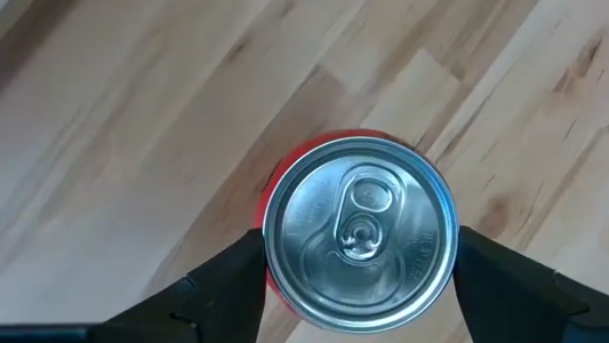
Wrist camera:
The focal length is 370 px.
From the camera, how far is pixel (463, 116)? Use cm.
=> Approximately 23.1 cm.
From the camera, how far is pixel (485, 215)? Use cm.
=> Approximately 23.4 cm.
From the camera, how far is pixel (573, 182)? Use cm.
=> Approximately 23.9 cm.
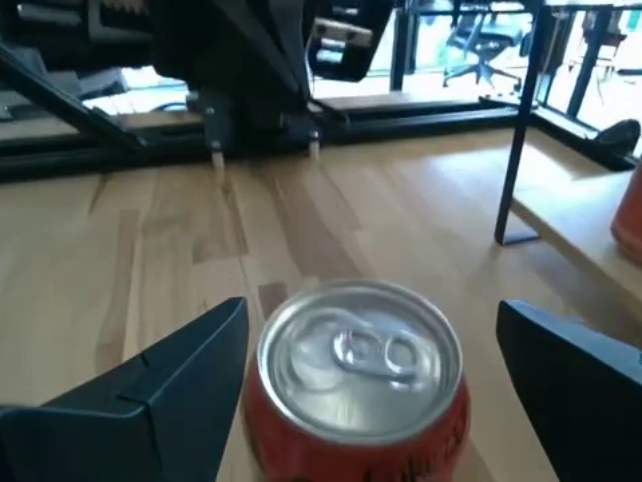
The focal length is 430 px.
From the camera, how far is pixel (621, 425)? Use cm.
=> Approximately 6.4 cm.
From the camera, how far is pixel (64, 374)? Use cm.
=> Approximately 25.8 cm.
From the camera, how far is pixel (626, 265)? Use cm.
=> Approximately 26.3 cm.
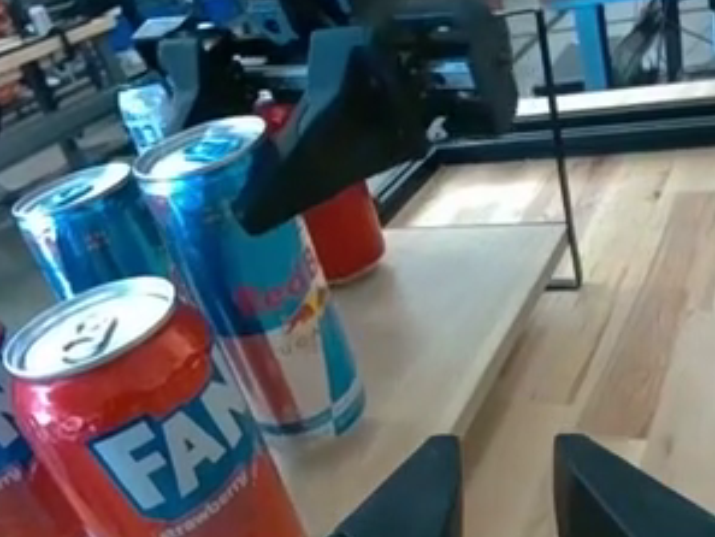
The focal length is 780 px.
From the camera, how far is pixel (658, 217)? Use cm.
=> Approximately 56.3 cm.
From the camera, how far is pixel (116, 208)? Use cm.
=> Approximately 33.9 cm.
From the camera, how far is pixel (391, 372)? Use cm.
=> Approximately 40.1 cm.
